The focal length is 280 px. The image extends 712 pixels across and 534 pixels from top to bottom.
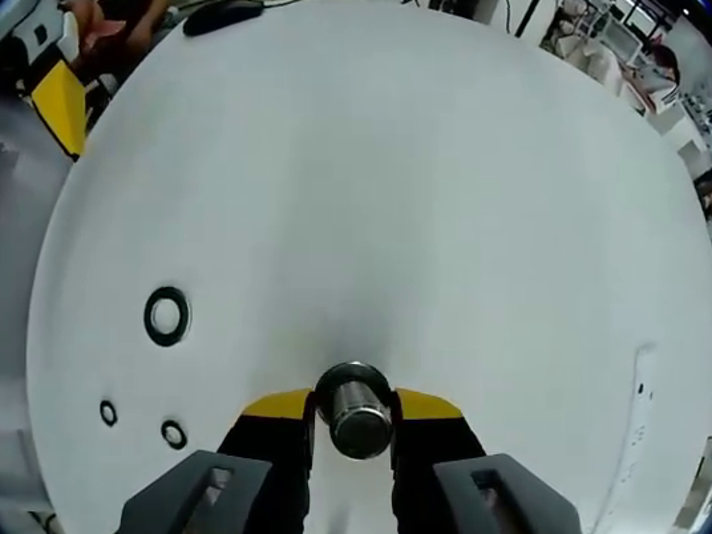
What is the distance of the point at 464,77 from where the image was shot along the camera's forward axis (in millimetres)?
208

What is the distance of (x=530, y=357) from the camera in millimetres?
141

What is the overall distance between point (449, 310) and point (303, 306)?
7.8cm

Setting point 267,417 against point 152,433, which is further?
point 152,433

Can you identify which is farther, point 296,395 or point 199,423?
point 199,423

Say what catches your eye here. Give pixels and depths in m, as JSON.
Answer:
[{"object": "large bolt", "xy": [355, 421], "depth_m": 0.073}]

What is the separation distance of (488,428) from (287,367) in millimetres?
118

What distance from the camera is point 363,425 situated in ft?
0.237

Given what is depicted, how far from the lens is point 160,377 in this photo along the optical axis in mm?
125

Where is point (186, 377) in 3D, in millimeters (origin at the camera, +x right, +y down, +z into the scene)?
(-93, 62, 127)

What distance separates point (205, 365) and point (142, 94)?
0.917 feet

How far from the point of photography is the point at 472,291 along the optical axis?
15.0 cm

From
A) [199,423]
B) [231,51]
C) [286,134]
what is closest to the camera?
[199,423]

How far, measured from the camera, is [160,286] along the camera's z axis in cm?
13.9

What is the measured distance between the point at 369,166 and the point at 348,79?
9.5cm

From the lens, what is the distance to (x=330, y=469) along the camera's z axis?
119mm

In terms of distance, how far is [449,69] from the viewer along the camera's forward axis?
0.210 meters

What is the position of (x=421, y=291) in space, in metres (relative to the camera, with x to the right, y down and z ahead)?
(0.035, 0.013, 0.148)
